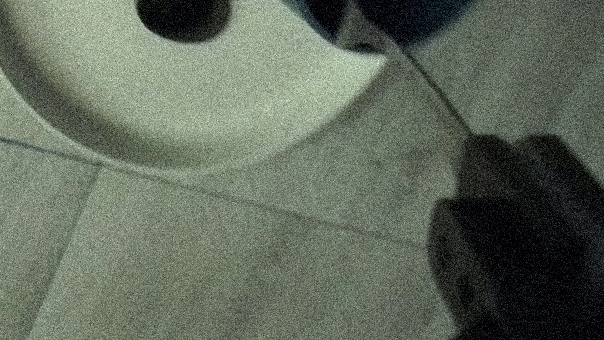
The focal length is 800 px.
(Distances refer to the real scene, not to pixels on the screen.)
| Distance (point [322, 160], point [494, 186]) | 0.364 metres |
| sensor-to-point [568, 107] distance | 0.594 metres |
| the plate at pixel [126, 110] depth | 0.424 metres |
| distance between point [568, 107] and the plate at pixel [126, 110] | 0.326 metres |
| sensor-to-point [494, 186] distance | 0.148 metres |
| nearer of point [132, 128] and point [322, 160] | point [132, 128] |
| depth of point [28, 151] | 0.411 metres |
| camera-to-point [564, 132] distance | 0.605 metres |
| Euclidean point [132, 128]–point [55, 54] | 0.061 metres |
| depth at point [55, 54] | 0.391 metres |
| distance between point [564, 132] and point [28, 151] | 0.382 metres |
